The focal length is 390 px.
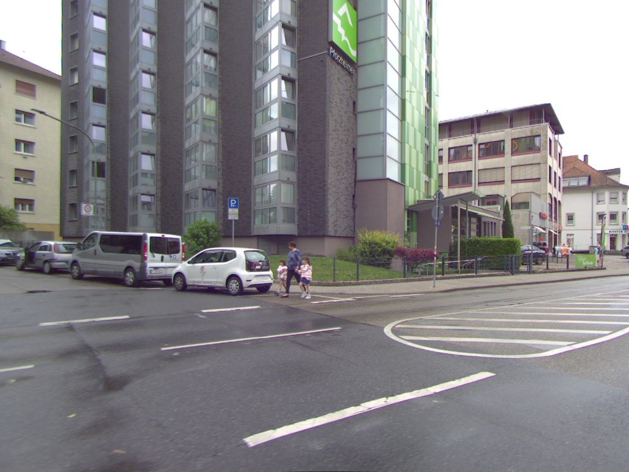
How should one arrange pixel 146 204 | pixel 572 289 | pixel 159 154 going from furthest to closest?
pixel 146 204 → pixel 159 154 → pixel 572 289

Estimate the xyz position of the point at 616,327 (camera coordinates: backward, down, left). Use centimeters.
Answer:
(-656, 154, -530)

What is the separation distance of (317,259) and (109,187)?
19514 millimetres

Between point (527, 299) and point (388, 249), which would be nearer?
point (527, 299)

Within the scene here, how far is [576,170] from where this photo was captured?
66538mm

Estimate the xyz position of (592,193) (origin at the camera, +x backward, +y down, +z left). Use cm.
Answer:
(-6460, -706, -4794)

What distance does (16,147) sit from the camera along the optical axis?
139ft

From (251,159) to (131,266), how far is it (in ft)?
33.1

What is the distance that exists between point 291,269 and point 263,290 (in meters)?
1.70

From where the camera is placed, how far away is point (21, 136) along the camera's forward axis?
42232mm

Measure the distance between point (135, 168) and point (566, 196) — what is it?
70.0 m

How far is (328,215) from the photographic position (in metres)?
20.1

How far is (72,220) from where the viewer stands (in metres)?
31.9

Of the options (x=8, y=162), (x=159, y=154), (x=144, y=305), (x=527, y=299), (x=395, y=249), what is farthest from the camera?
(x=8, y=162)

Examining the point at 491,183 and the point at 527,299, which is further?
the point at 491,183

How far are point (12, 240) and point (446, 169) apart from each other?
43741 millimetres

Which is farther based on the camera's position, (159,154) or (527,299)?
(159,154)

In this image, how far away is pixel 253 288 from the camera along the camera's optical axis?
1333cm

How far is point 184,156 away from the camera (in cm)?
2534

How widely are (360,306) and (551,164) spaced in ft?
157

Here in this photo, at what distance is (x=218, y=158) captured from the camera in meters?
23.5

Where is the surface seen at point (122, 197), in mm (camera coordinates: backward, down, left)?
(-28419, -2662, 13733)

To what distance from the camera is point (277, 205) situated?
20.0 meters
